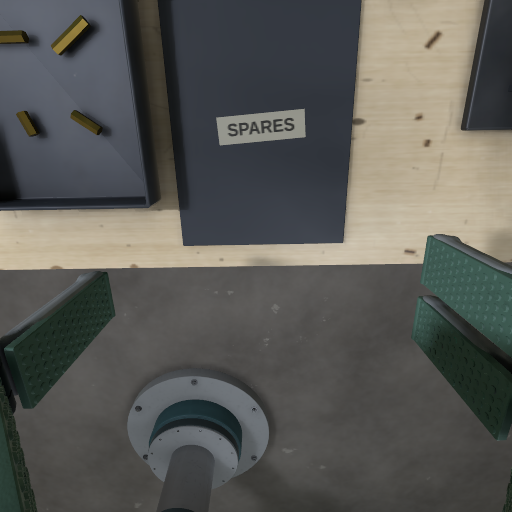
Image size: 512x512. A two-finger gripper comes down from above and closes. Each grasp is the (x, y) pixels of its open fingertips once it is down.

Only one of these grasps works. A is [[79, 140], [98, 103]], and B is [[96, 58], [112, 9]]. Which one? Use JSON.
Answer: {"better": "A", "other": "misses"}

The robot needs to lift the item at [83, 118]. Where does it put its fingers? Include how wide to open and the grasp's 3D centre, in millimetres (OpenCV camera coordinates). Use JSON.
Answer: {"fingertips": [[80, 142], [97, 103]], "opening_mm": 29, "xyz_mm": [-114, -90, 220]}

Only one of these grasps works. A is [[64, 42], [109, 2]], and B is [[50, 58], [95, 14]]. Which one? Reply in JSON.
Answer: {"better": "B", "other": "finger_hits_object"}

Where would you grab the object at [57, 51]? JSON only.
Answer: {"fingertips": [[43, 65], [103, 6]]}

